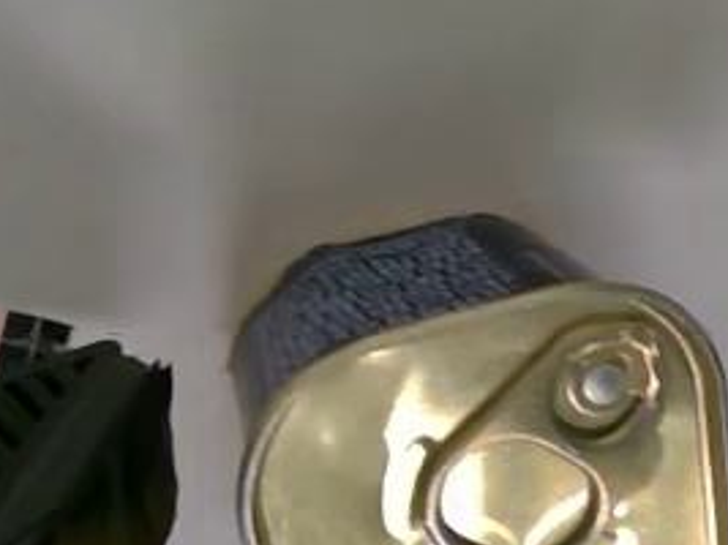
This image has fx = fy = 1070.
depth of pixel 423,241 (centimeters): 14.5
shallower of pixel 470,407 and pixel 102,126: pixel 470,407
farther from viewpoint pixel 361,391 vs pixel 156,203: pixel 156,203
